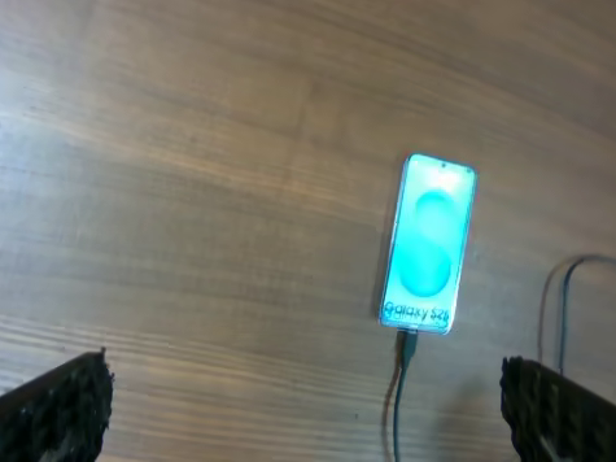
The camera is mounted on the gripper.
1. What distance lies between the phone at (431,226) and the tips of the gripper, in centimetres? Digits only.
29.0
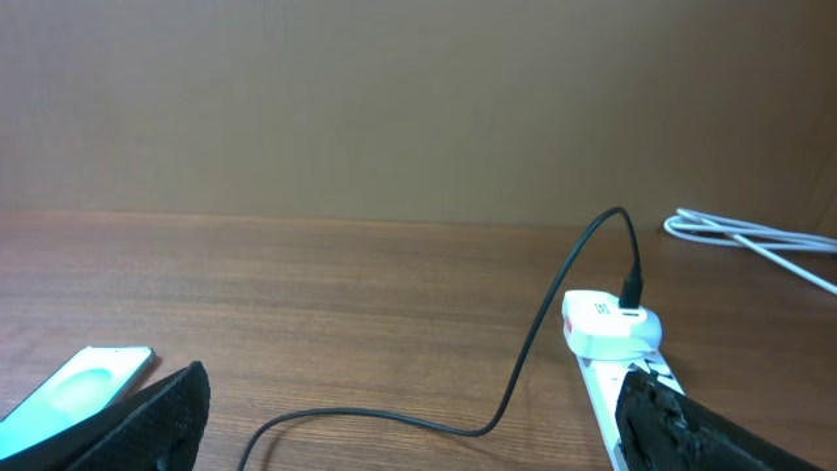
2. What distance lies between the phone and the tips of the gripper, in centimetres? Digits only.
36.8
